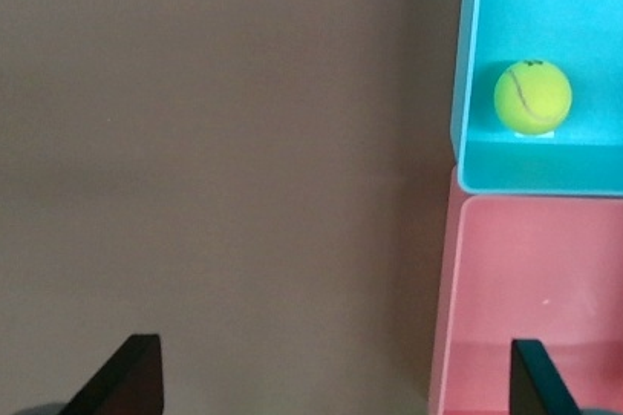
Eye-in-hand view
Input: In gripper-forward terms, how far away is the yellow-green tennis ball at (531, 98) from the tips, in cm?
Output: 33.3 centimeters.
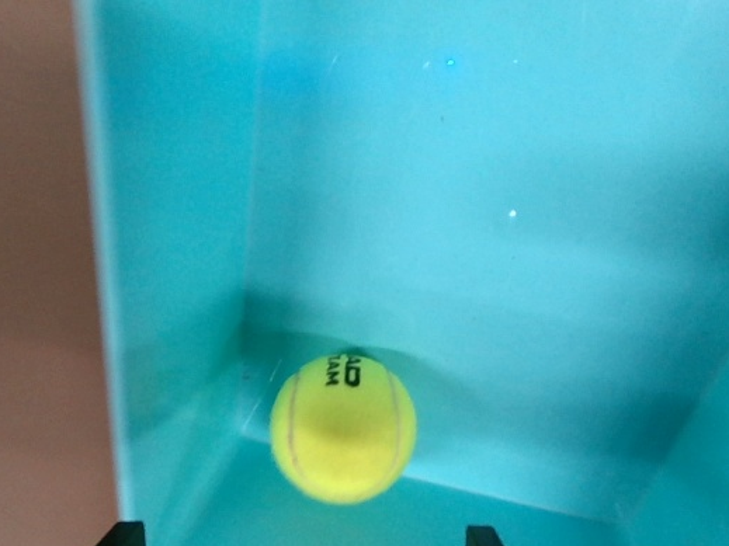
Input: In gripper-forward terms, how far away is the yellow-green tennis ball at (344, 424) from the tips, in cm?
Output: 5.7 centimeters.
